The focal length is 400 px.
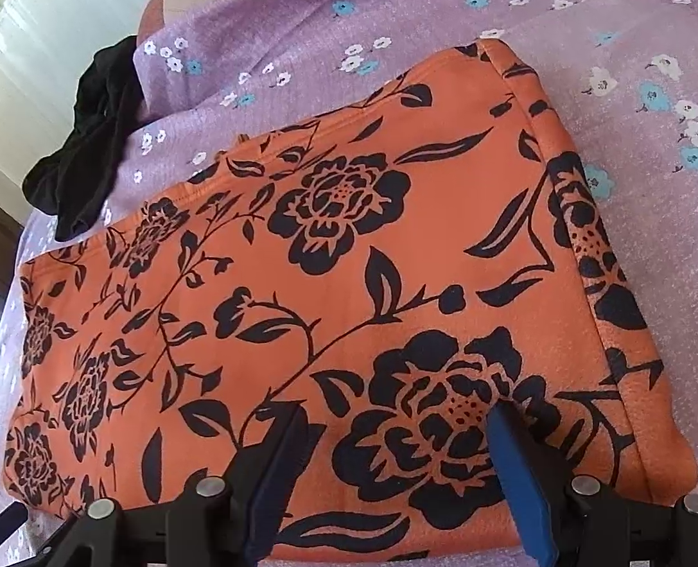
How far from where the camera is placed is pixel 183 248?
9.60 inches

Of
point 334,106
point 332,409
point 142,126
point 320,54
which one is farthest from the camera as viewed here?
point 142,126

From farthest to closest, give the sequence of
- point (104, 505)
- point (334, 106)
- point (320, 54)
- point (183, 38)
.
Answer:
point (183, 38), point (320, 54), point (334, 106), point (104, 505)

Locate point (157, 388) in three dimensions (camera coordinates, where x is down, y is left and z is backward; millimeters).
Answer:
(52, 99, -179)

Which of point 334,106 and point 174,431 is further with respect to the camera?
point 334,106

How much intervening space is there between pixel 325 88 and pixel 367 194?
0.193 metres

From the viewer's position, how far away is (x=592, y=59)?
200mm

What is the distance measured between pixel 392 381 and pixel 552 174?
0.095m

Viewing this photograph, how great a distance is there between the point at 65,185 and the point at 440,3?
1.801 feet

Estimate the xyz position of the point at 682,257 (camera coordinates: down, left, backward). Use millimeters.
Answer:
(-13, -137, -120)

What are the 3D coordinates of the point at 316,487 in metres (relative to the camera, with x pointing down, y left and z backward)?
(0.067, 0.012, -0.119)

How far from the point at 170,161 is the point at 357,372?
367 mm

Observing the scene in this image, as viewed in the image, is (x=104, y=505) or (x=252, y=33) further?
(x=252, y=33)

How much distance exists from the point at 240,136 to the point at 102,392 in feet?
0.682

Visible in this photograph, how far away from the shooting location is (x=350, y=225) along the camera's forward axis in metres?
0.182

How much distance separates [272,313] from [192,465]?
0.076 metres

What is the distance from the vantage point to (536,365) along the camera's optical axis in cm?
10.4

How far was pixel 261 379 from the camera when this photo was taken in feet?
0.504

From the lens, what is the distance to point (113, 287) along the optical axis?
0.276m

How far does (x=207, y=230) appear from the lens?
0.238 m

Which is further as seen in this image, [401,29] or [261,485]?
[401,29]

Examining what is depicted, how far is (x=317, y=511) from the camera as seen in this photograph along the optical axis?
0.376ft

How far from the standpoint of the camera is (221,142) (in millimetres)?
361
